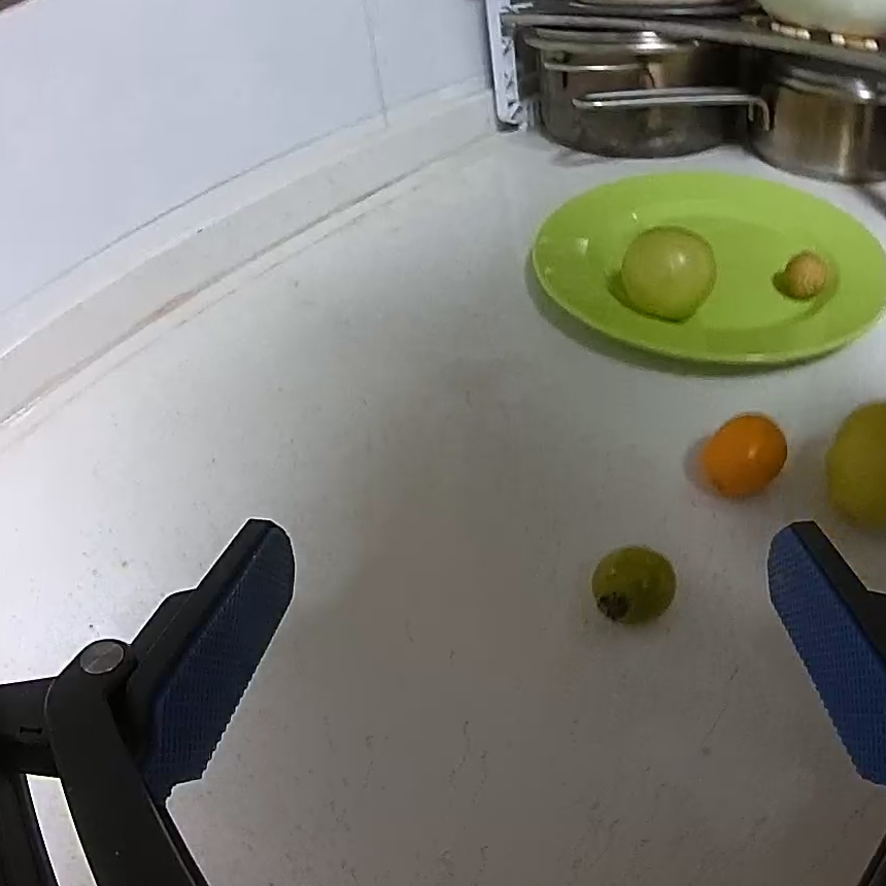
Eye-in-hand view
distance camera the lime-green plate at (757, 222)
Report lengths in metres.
The z-distance from the camera to the lime-green plate at (757, 222) is 0.421 m.
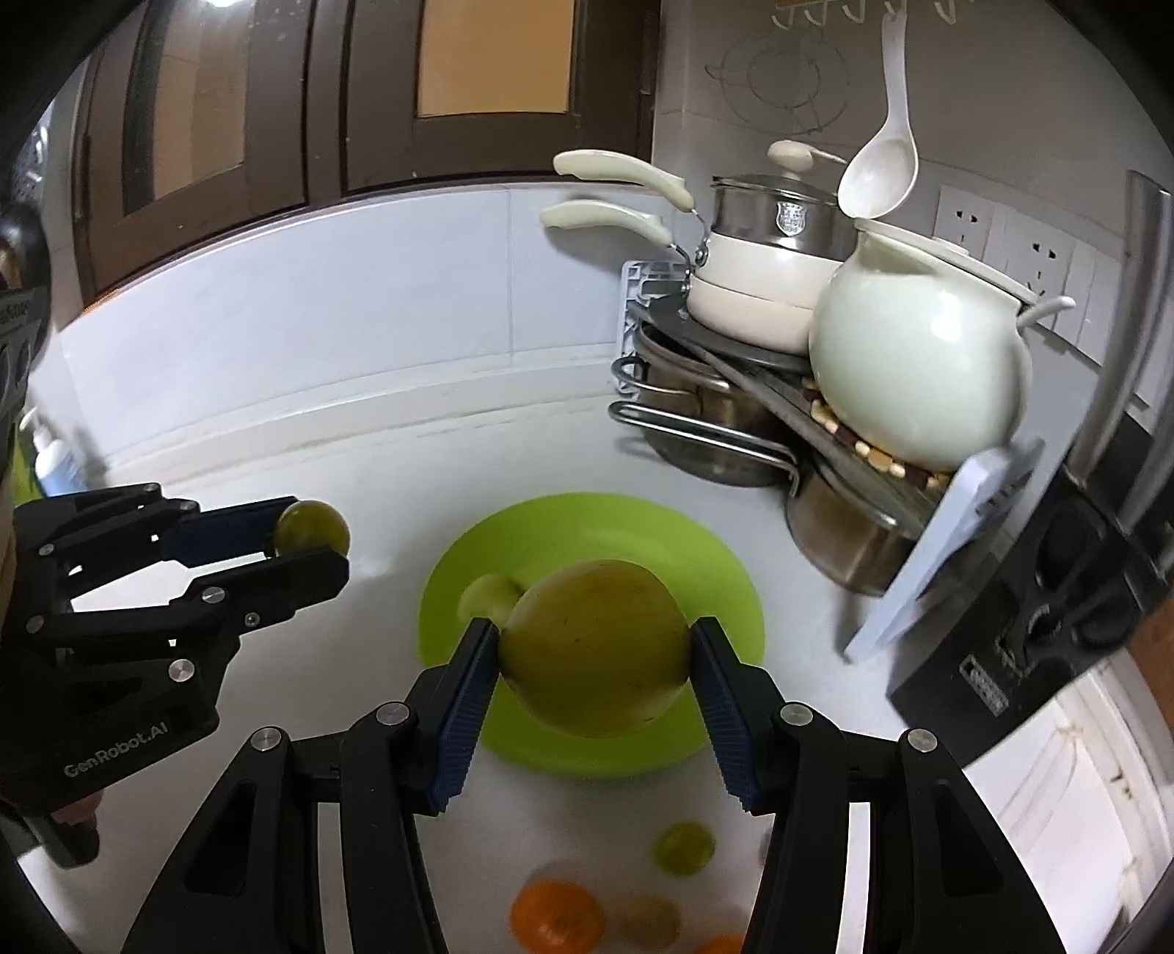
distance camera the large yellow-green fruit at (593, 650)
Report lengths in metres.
The z-distance from the camera to the large yellow-green fruit at (593, 650) is 0.100 m.
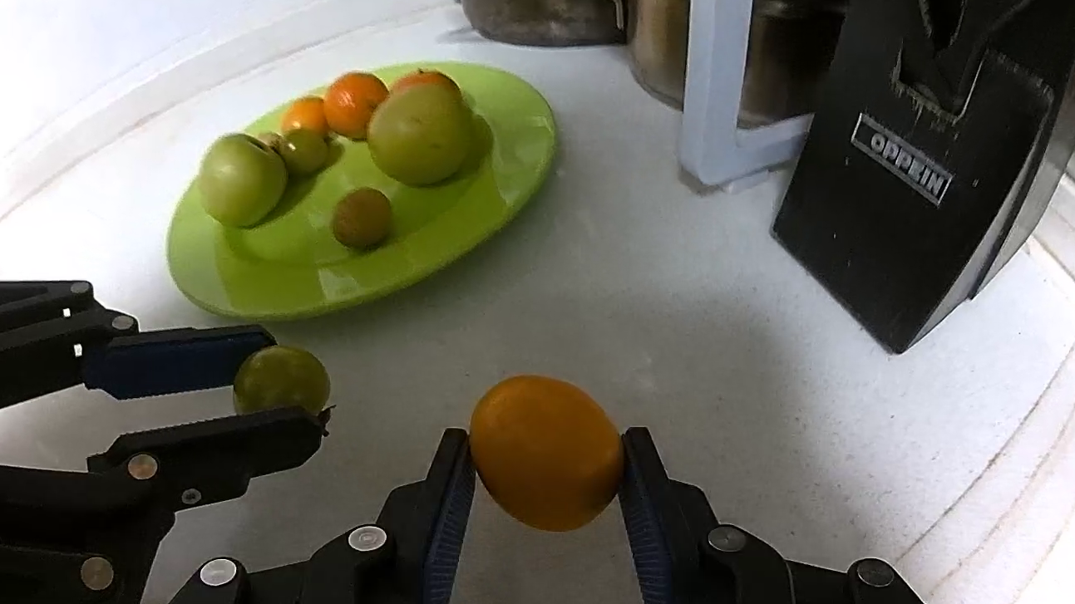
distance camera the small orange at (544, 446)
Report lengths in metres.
The z-distance from the camera to the small orange at (544, 446) is 0.102 m.
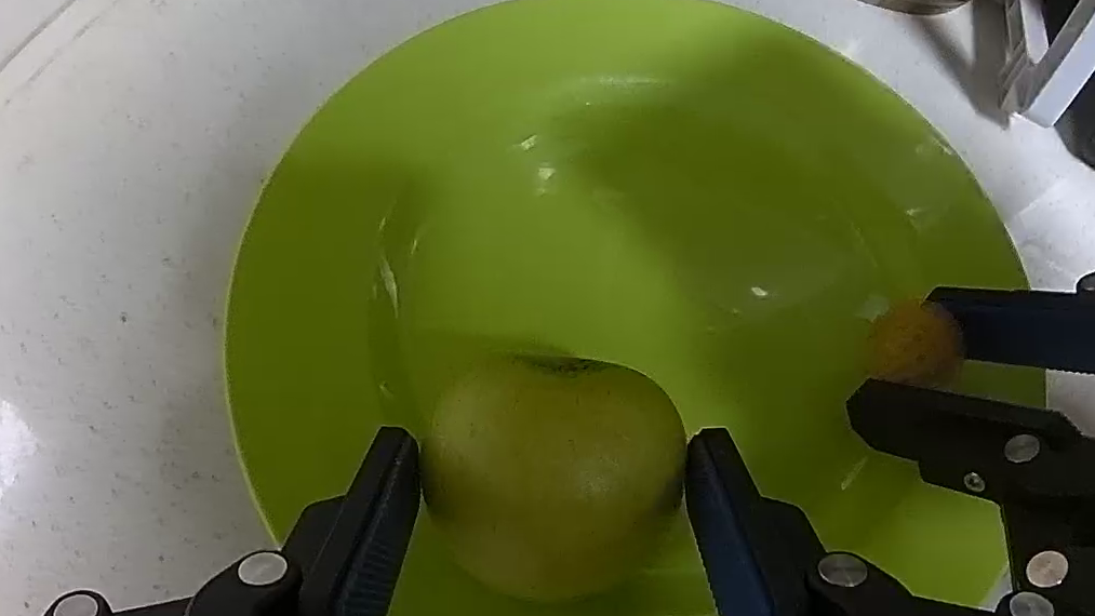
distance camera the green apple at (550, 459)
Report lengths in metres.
The z-distance from the camera to the green apple at (550, 459) is 0.101 m.
